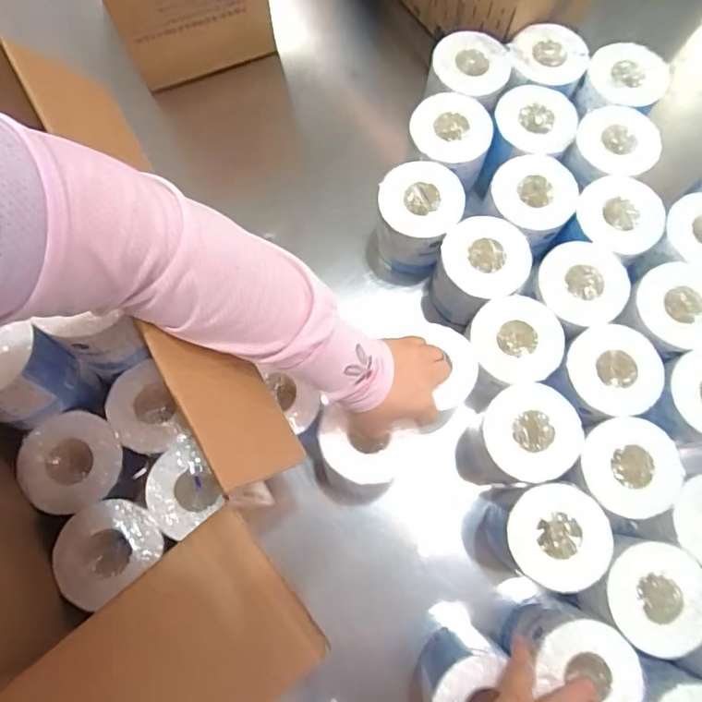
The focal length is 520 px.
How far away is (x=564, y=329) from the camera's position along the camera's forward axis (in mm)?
570

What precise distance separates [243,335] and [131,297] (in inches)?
3.08

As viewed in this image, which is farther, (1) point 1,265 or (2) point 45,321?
(2) point 45,321

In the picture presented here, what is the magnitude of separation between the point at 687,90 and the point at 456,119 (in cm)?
42.9

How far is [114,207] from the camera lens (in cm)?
27.1

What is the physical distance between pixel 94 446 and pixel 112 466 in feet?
0.09

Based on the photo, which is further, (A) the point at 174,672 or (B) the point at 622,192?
(B) the point at 622,192

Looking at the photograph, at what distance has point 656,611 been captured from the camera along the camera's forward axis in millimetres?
488

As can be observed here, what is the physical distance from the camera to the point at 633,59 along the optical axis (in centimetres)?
65.7

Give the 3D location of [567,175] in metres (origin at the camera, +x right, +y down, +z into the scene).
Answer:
(0.258, -0.210, 0.618)

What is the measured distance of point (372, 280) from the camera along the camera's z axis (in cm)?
71.1

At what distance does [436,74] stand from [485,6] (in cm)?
11.8

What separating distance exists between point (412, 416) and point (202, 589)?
24.9 centimetres

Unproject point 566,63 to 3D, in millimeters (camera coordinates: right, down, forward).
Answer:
(280, -374, 674)

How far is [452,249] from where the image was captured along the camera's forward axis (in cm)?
59.7

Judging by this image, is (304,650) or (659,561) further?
(659,561)

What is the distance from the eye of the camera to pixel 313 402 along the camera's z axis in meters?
0.55

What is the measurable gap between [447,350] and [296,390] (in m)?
0.17

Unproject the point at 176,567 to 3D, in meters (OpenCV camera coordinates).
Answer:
(-0.101, 0.125, 0.301)

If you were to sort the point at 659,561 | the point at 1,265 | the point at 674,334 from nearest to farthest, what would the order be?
the point at 1,265 < the point at 659,561 < the point at 674,334

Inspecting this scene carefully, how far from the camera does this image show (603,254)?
1.936ft

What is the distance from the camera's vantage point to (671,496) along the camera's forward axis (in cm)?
51.1

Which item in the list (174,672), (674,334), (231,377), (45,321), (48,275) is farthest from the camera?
(674,334)
